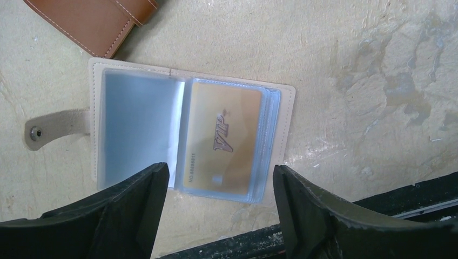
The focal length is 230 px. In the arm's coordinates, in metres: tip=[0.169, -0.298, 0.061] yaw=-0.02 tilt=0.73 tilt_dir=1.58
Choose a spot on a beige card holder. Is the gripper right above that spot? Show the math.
Beige card holder: pixel (59, 124)
Where the gripper would land: (223, 156)
Gap right in the image ≈ -0.126 m
Gap up in the image ≈ 0.025 m
Image right, in the arm's axes = (cos(yaw), sin(yaw)) = (cos(-0.02), sin(-0.02)) = (1.000, -0.020)
Image up, in the arm's axes = (-sin(yaw), cos(yaw)) = (0.020, 1.000)
Move = gap right × image right + gap up × image up = -0.126 × (1.000, -0.020) + 0.025 × (0.020, 1.000) = (-0.126, 0.028) m
Goal = tip + move = (0.169, -0.298) + (-0.126, 0.028) = (0.043, -0.270) m
Length of the move = √((-0.126)² + 0.028²) = 0.129 m
Lined up (within 0.02 m)? 0.129 ≥ 0.02, so no
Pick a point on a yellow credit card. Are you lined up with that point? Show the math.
Yellow credit card: pixel (224, 107)
Where the gripper would land: (223, 156)
Gap right in the image ≈ 0.001 m
Gap up in the image ≈ 0.039 m
Image right, in the arm's axes = (cos(yaw), sin(yaw)) = (cos(-0.02), sin(-0.02)) = (1.000, -0.020)
Image up, in the arm's axes = (-sin(yaw), cos(yaw)) = (0.020, 1.000)
Move = gap right × image right + gap up × image up = 0.001 × (1.000, -0.020) + 0.039 × (0.020, 1.000) = (0.002, 0.039) m
Goal = tip + move = (0.169, -0.298) + (0.002, 0.039) = (0.171, -0.259) m
Length of the move = √(0.002² + 0.039²) = 0.039 m
Lined up (within 0.02 m)? 0.039 ≥ 0.02, so no
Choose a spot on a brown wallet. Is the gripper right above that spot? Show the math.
Brown wallet: pixel (96, 21)
Where the gripper would land: (223, 156)
Gap right in the image ≈ -0.091 m
Gap up in the image ≈ 0.099 m
Image right, in the arm's axes = (cos(yaw), sin(yaw)) = (cos(-0.02), sin(-0.02)) = (1.000, -0.020)
Image up, in the arm's axes = (-sin(yaw), cos(yaw)) = (0.020, 1.000)
Move = gap right × image right + gap up × image up = -0.091 × (1.000, -0.020) + 0.099 × (0.020, 1.000) = (-0.089, 0.101) m
Goal = tip + move = (0.169, -0.298) + (-0.089, 0.101) = (0.080, -0.197) m
Length of the move = √((-0.089)² + 0.101²) = 0.135 m
Lined up (within 0.02 m)? 0.135 ≥ 0.02, so no
